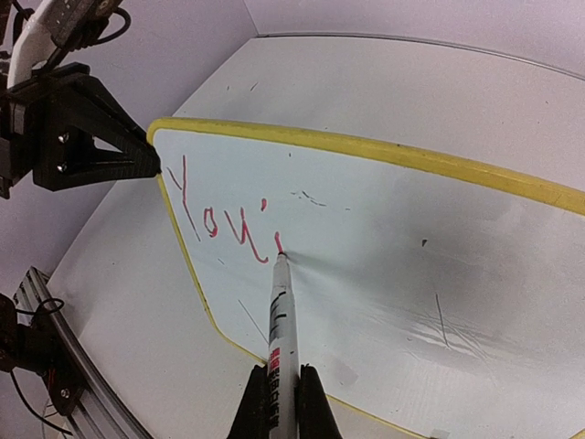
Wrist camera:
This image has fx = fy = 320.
How far does the camera sit from the white marker seen at <281, 320>? Round it.
=> Measured from the camera, the white marker seen at <281, 320> is 4 inches away.
What's the z-distance of the spot at pixel <420, 286> from the camera? Round it.
=> The spot at pixel <420, 286> lies at roughly 5 inches from the camera.
Of the two, the spot at pixel <55, 308> and the spot at pixel <399, 242>, which is closest to the camera?
=> Between the spot at pixel <55, 308> and the spot at pixel <399, 242>, the one closer to the camera is the spot at pixel <399, 242>.
What's the distance from my viewpoint to the spot at pixel <355, 402>? Round it.
=> The distance from the camera to the spot at pixel <355, 402> is 8 inches.
Distance of the spot at pixel <400, 37> from the lens? Round it.
=> The picture puts the spot at pixel <400, 37> at a depth of 20 inches.
